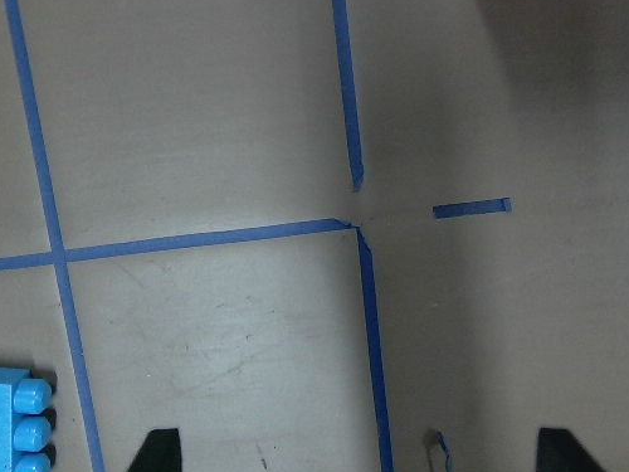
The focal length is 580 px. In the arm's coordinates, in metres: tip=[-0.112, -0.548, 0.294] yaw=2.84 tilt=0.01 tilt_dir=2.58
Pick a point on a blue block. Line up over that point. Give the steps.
Blue block: pixel (6, 431)
Where the gripper would land: (333, 256)
Offset right in the picture ≈ -0.256 m
Offset up in the picture ≈ -0.126 m
Picture right, in the arm's axes = (cos(yaw), sin(yaw)) = (cos(2.84), sin(2.84)) = (-0.955, 0.297)
Picture up, in the arm's axes = (-sin(yaw), cos(yaw)) = (-0.297, -0.955)
Move = offset right * picture right + offset up * picture up = -0.256 * (-0.955, 0.297) + (-0.126) * (-0.297, -0.955) = (0.282, 0.044) m
Target = tip + move = (-0.112, -0.548) + (0.282, 0.044) = (0.170, -0.504) m
Length of the move = sqrt(0.282^2 + 0.044^2) = 0.285 m
Lined up before the move (within 0.02 m)? 0.285 >= 0.02, so no
